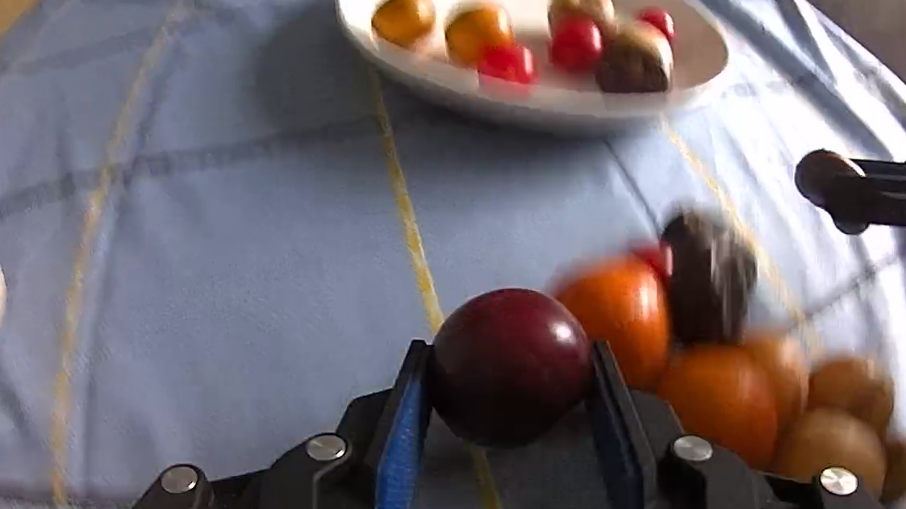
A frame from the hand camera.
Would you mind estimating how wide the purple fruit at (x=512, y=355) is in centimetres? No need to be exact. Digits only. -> 4
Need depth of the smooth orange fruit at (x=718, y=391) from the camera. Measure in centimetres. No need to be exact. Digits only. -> 13
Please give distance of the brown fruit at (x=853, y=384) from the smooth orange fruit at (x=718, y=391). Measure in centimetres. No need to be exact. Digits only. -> 7
